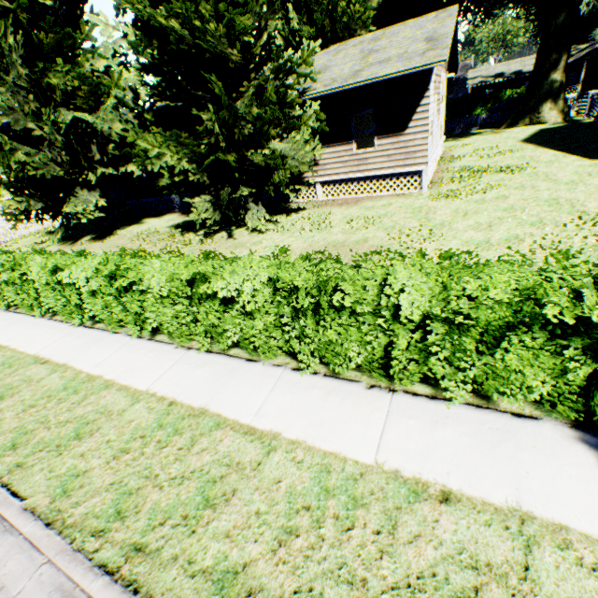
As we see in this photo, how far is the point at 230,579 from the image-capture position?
9.11 feet

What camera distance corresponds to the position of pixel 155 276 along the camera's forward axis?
5.40 metres

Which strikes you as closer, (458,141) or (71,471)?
(71,471)

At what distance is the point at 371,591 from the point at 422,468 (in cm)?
124

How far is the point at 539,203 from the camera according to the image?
961 centimetres

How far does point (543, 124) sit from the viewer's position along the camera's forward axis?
23.4 m

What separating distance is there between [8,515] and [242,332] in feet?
12.1

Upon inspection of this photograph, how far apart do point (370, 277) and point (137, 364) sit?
489 centimetres

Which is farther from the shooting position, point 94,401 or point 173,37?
point 173,37

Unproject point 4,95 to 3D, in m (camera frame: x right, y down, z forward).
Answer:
(-12.64, -8.71, 12.82)

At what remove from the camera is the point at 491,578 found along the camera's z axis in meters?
2.47

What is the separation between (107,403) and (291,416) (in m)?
3.31

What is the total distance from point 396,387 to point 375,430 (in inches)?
30.6

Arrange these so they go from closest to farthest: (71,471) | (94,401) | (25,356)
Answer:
(71,471) < (94,401) < (25,356)

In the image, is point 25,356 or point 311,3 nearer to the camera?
point 25,356

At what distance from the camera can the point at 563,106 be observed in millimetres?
23078

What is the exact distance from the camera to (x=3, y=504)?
12.7ft

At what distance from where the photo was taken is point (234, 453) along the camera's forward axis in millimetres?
3875

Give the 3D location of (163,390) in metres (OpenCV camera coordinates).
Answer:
(-2.35, 1.58, 5.17)

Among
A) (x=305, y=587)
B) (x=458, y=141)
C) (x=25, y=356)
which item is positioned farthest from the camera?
(x=458, y=141)

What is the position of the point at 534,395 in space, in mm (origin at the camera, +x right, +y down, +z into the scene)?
(2605, 1068, 3301)

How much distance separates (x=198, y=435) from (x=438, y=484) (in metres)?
3.07

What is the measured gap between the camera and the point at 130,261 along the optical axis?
20.4ft
